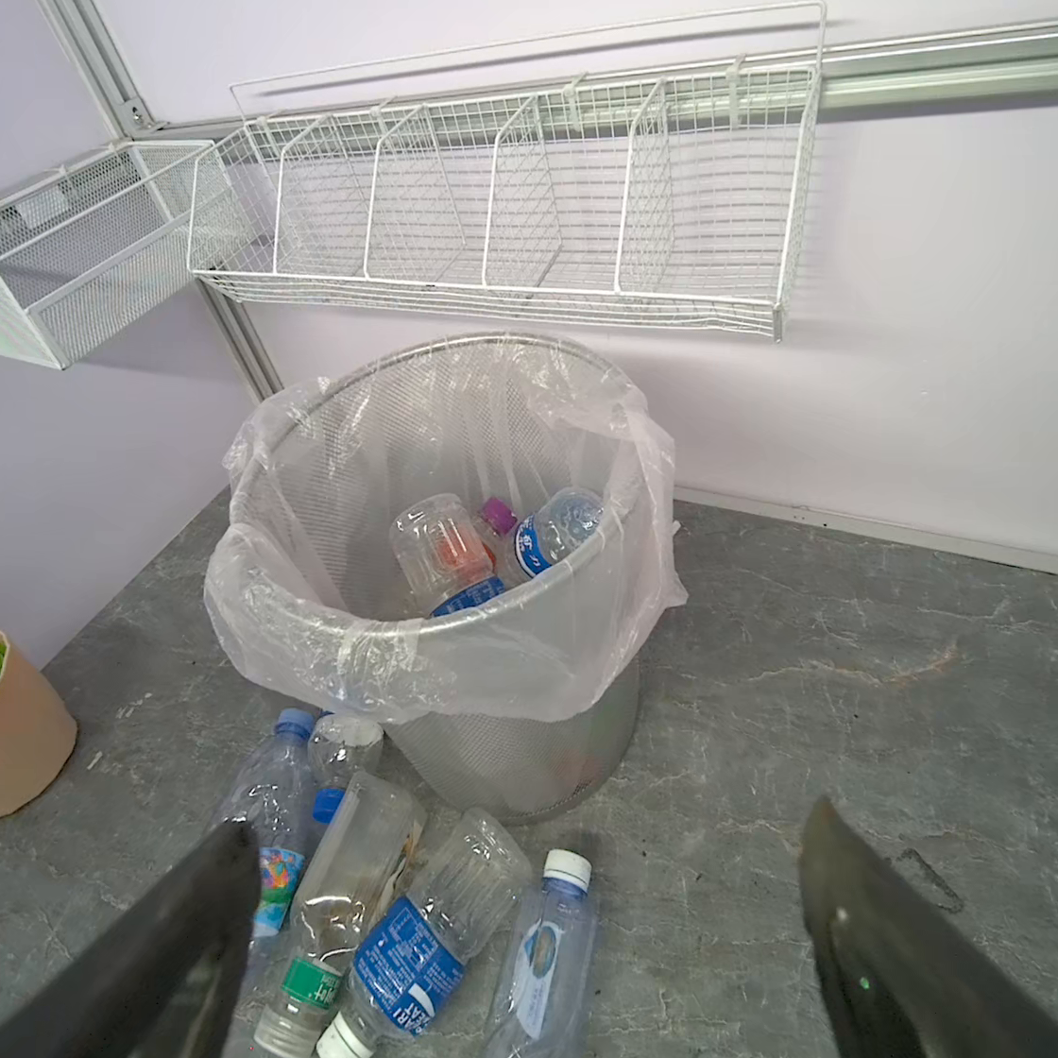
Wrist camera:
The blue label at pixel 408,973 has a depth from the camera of four hundred four millimetres.
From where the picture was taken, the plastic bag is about five hundred fifteen millimetres away.
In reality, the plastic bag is two hundred fifty-nine millimetres wide.
